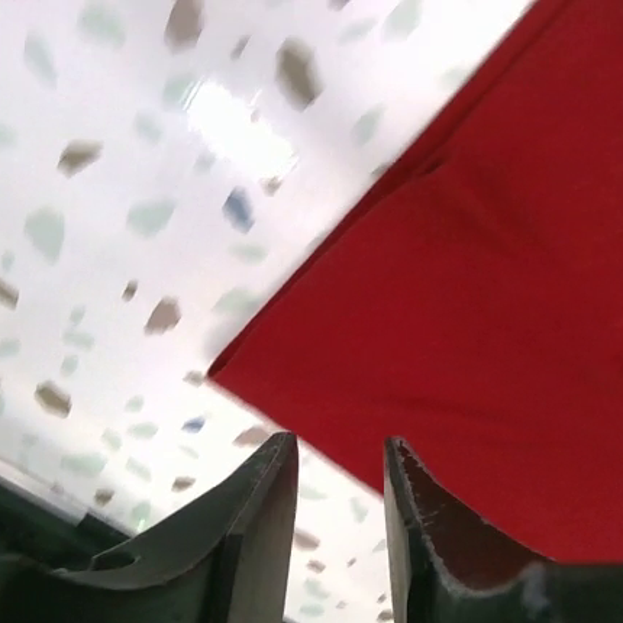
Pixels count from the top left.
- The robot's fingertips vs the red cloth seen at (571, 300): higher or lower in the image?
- lower
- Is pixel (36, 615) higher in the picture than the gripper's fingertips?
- no
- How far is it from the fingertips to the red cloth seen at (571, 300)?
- 13.2 centimetres
